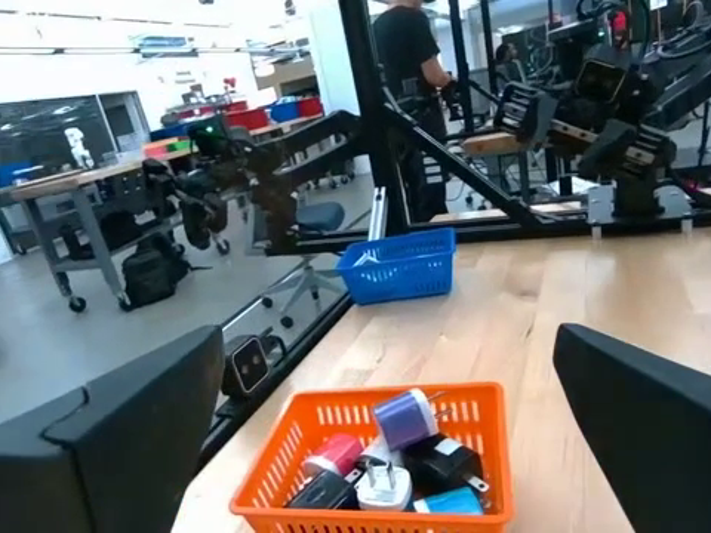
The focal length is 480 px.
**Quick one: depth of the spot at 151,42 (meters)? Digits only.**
4.98

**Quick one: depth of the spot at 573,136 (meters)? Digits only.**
0.53

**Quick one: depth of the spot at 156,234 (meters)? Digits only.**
3.72

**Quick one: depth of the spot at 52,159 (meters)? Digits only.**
5.00

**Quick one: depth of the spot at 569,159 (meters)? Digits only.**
0.55

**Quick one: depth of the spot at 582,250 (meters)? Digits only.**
0.64

